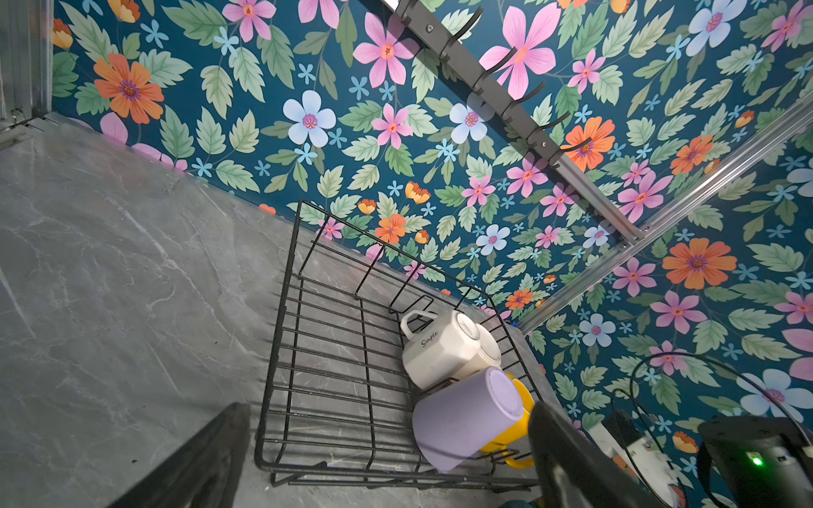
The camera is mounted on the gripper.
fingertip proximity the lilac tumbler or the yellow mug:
the lilac tumbler
